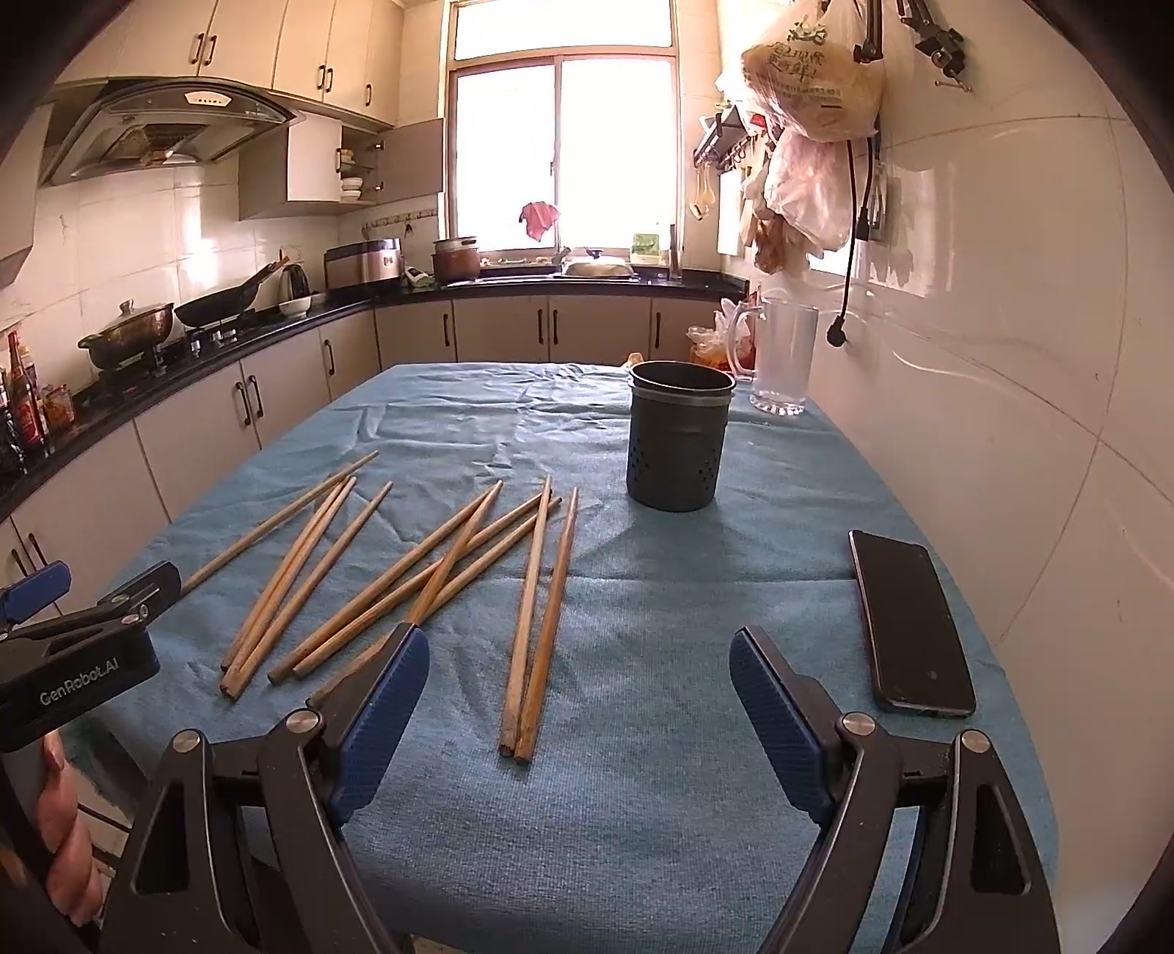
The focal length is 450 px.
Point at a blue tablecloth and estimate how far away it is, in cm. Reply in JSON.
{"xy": [661, 808], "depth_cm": 15.3}
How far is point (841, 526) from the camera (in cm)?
33.0
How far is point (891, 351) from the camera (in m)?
0.53
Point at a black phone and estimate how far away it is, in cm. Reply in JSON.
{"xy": [914, 624], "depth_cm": 21.9}
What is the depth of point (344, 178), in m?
1.50
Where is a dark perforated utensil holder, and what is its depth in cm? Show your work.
Location: (679, 437)
Edge pixels: (629, 428), (722, 445)
Size in pixels = sqrt((722 - 629)^2 + (445 - 428)^2) = 95 px
Actual size ≈ 7.2 cm
Distance = focal length * actual size / size in pixels = 450 * 7.2 / 95 = 34.1 cm
